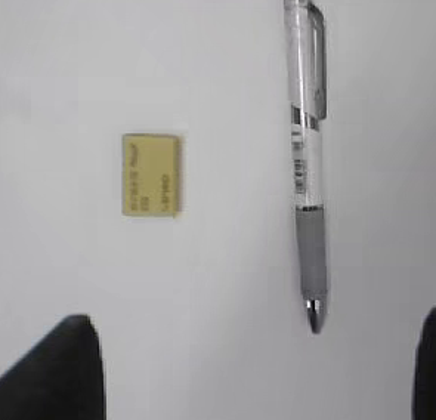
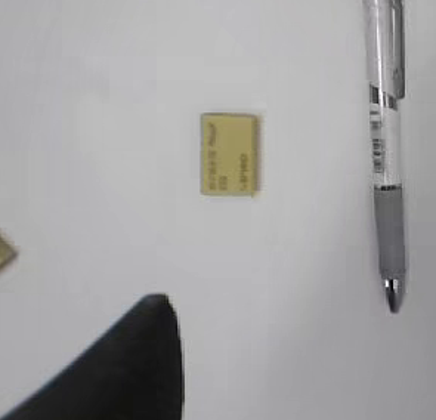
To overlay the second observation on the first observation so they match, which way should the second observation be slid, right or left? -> Left
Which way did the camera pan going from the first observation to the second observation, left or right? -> Left
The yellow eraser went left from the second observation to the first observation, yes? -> Yes
